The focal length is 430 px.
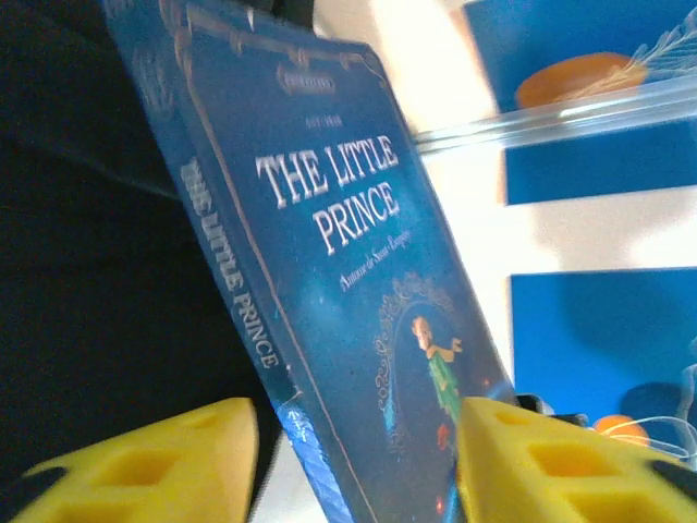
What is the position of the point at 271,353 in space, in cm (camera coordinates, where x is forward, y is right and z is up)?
(10.1, -1.8, -2.2)

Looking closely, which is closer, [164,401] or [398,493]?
[398,493]

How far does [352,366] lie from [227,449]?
0.172ft

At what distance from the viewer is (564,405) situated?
0.611 m

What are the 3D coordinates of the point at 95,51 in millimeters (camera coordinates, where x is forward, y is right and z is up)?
(152, -91, 75)

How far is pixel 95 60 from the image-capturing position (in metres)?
0.153

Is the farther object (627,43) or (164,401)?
(627,43)

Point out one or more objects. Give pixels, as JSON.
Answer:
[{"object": "dark bag", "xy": [87, 272]}]

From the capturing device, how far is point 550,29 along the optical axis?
19.27 inches

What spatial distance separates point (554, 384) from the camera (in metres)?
0.620

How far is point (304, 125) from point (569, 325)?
60.8cm

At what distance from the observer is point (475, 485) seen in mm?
83

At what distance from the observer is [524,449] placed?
0.068m

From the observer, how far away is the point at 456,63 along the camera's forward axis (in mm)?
556

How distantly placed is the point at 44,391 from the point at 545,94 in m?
0.674

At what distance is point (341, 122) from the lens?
0.158m

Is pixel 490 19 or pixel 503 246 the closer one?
pixel 490 19
